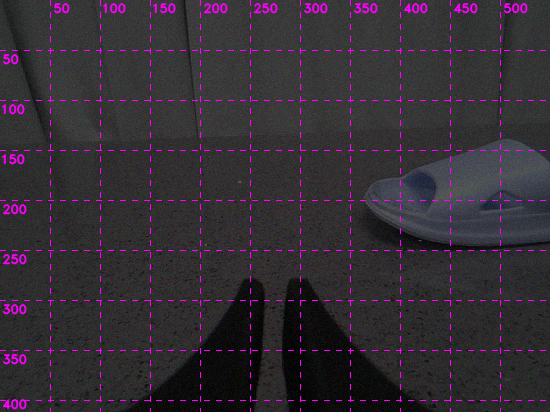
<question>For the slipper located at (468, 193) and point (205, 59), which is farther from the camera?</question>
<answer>point (205, 59)</answer>
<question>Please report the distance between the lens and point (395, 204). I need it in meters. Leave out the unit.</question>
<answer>0.333</answer>
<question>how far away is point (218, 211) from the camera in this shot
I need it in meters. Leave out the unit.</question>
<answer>0.392</answer>
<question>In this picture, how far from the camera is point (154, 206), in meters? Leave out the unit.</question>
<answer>0.412</answer>
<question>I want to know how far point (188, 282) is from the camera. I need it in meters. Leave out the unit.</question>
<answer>0.288</answer>
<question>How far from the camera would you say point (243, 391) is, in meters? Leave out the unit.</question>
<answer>0.065</answer>
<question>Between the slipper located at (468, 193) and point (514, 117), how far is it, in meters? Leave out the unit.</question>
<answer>0.383</answer>
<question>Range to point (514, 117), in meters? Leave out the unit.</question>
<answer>0.610</answer>
